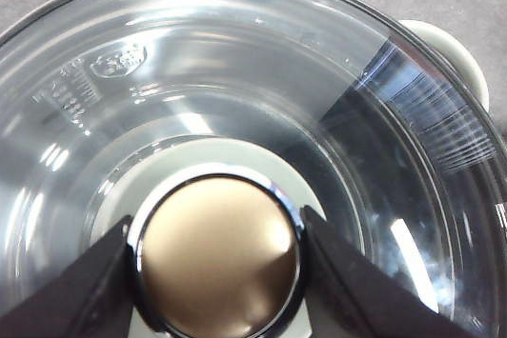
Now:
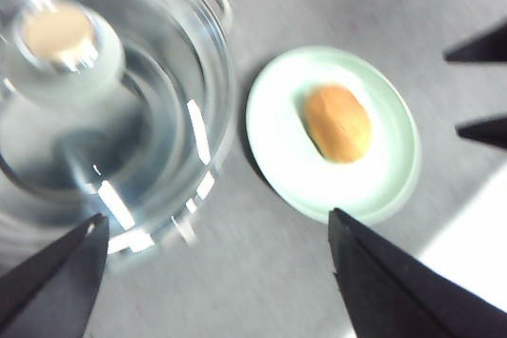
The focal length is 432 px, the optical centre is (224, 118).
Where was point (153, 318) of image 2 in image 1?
out of view
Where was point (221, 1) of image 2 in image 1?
[473, 77]
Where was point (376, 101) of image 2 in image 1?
out of view
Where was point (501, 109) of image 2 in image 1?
out of view
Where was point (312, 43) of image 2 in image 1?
out of view
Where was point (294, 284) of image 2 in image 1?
out of view
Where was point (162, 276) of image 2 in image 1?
out of view
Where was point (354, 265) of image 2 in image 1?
on the gripper
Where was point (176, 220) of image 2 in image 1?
out of view
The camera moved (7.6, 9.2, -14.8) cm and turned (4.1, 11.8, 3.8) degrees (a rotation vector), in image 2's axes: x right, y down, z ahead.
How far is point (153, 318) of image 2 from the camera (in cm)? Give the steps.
Match in image 1: out of view, so can't triangulate
Depth ≈ 39.0 cm
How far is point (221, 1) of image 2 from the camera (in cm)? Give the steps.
Match in image 1: (473, 77)
Lens distortion: small
Corrected for the turn = (473, 77) rotated by (-4.1, -11.8, -3.8) degrees = (363, 98)
Disparity in x = 363 - 221 = 142 px
Pixels from centre = 363 - 224 = 139 px
Depth = (focal length * move right - pixels from centre * move ahead) / disparity = (432 * 7.6 - 139 * (-14.8)) / 142 = (3283.2 - (-2057.2)) / 142 = 5340.4 / 142 = 37.6 cm
